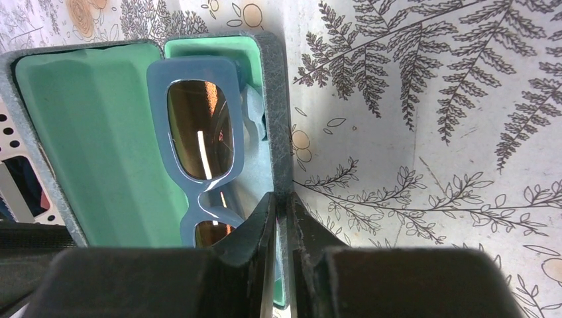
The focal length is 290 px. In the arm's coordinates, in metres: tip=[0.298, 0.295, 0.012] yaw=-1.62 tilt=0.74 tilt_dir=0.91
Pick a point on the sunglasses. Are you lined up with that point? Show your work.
Sunglasses: pixel (199, 136)
Where the gripper would land if lowered straight down: (291, 190)
Gap right in the image ≈ -0.035 m
Gap up in the image ≈ 0.032 m
Image right, in the arm's axes = (cos(yaw), sin(yaw)) = (cos(-1.62), sin(-1.62)) = (-0.049, -0.999)
Image up, in the arm's axes = (-sin(yaw), cos(yaw)) = (0.999, -0.049)
Move = gap right × image right + gap up × image up = -0.035 × (-0.049, -0.999) + 0.032 × (0.999, -0.049) = (0.034, 0.033) m
New position = tip + move = (0.298, 0.295) + (0.034, 0.033) = (0.332, 0.328) m
Length of the move = √(0.034² + 0.033²) = 0.047 m
Lined up (within 0.02 m)? 0.047 ≥ 0.02, so no
